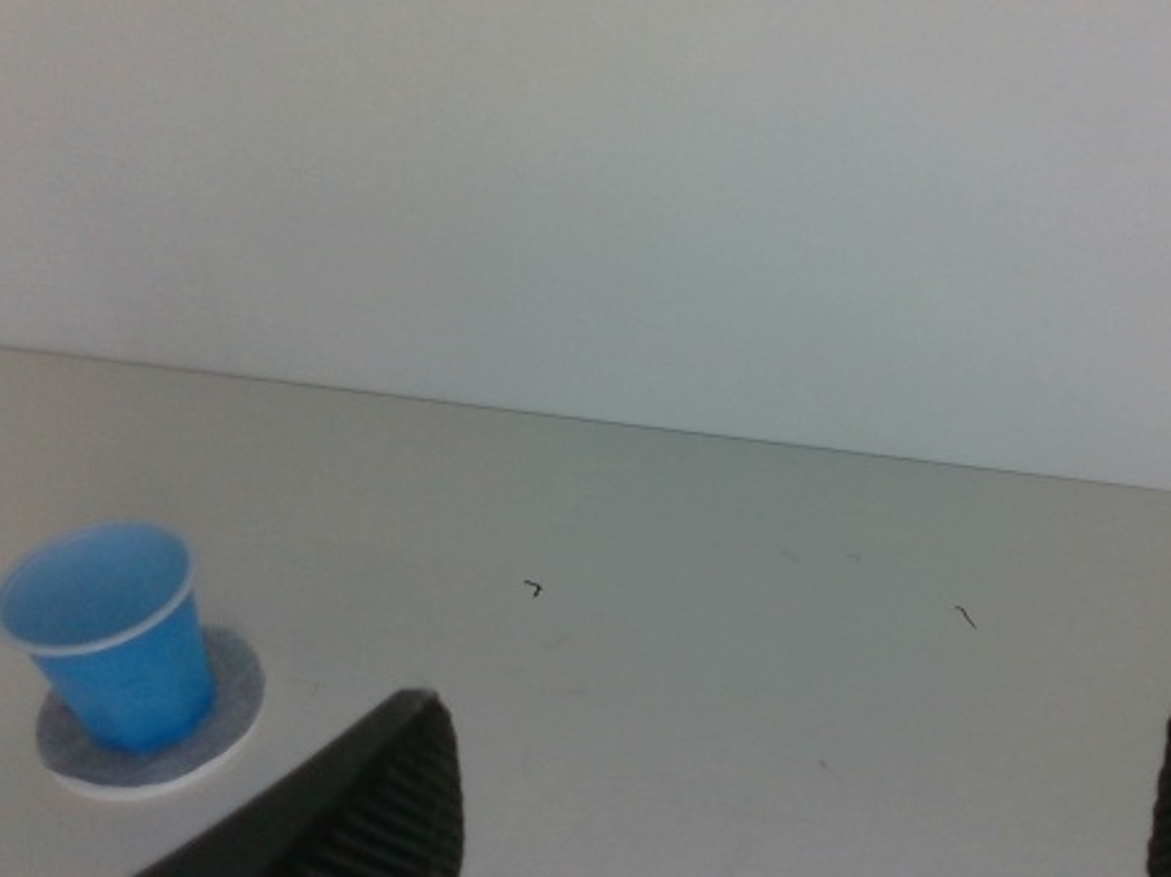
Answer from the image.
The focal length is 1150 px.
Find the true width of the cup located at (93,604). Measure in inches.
about 3.6 in

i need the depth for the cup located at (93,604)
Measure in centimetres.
about 44.7 cm

